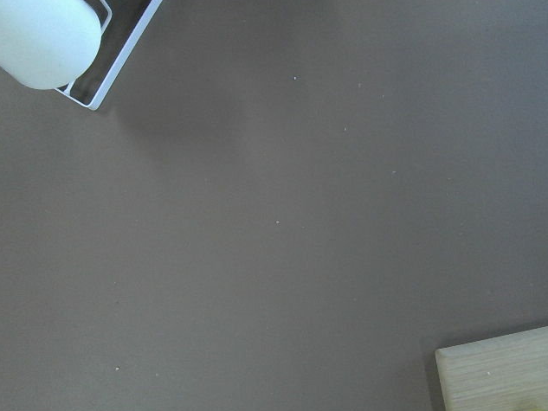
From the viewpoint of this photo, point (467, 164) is 37 cm away.
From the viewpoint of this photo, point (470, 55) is 37 cm away.
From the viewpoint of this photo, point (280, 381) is 38 cm away.
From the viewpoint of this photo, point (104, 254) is 38 cm away.
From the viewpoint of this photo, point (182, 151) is 37 cm away.
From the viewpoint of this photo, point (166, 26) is 37 cm away.
